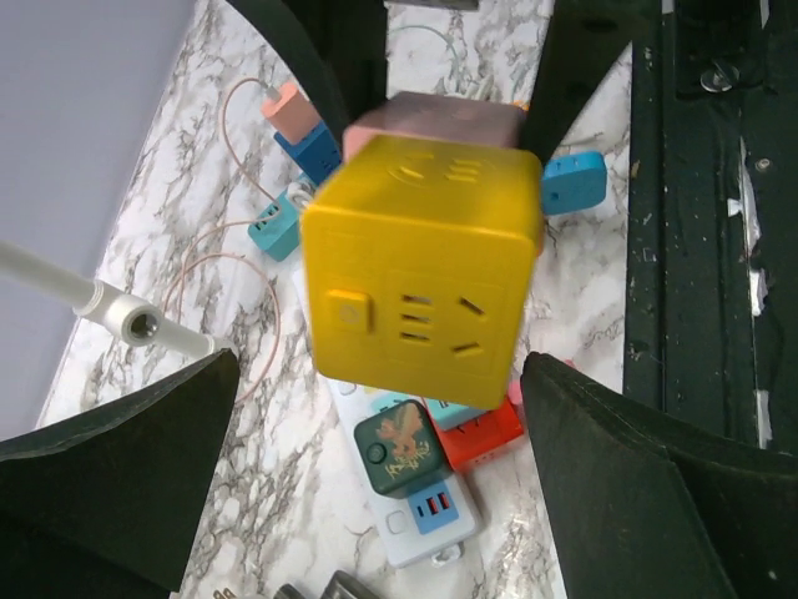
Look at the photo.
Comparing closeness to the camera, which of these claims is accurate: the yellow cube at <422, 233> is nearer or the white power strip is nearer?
the yellow cube is nearer

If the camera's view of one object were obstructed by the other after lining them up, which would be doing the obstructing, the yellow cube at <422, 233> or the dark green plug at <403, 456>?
the yellow cube

